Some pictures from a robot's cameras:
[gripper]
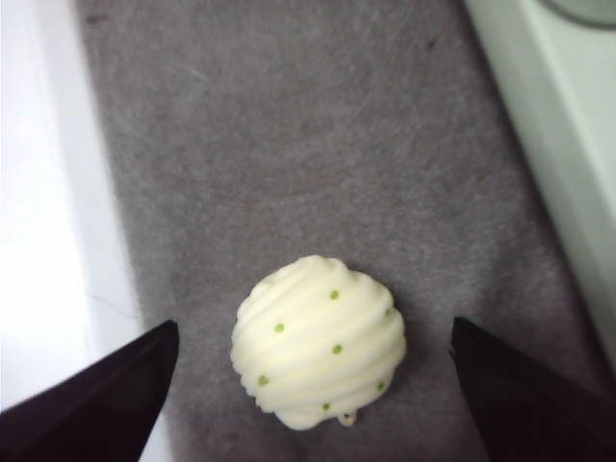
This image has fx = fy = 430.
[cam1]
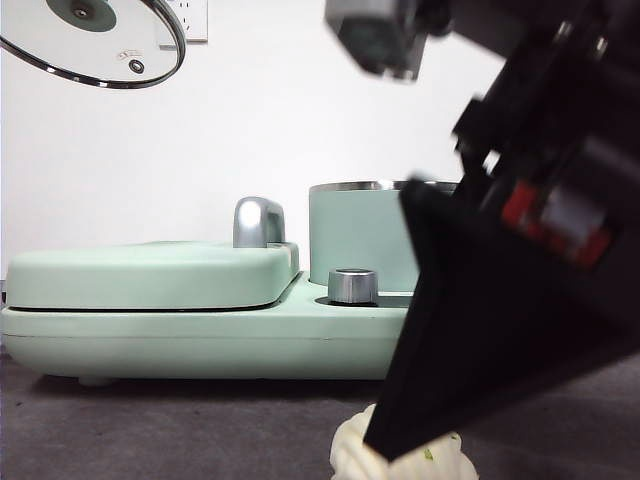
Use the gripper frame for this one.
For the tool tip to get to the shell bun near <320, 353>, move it 0 centimetres right, 1 centimetre down and 0 centimetres forward.
